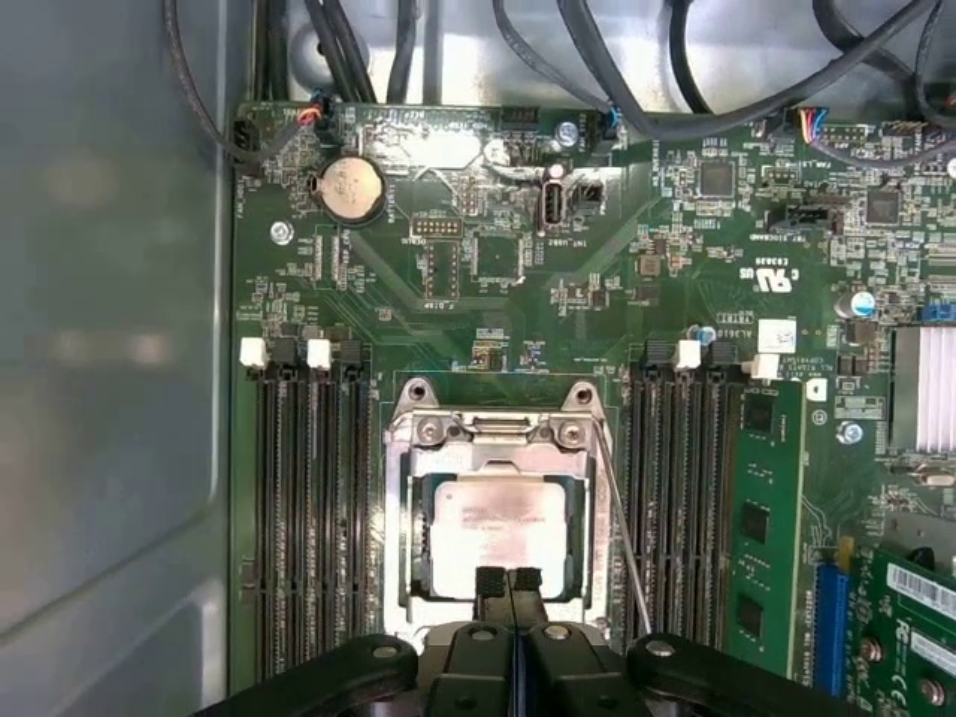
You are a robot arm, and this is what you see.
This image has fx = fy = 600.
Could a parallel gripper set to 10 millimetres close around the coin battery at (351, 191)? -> No
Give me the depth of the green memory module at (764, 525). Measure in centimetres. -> 18.0 centimetres
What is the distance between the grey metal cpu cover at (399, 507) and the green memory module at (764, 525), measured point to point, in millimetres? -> 115 millimetres
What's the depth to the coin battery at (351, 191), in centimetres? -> 19.1 centimetres
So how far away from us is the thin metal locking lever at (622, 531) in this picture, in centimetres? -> 19.9 centimetres
